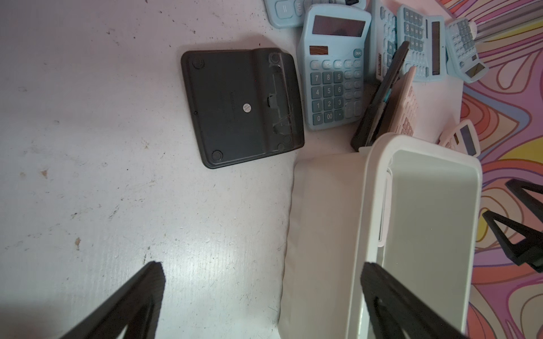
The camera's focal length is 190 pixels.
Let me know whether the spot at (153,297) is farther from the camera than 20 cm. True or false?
False
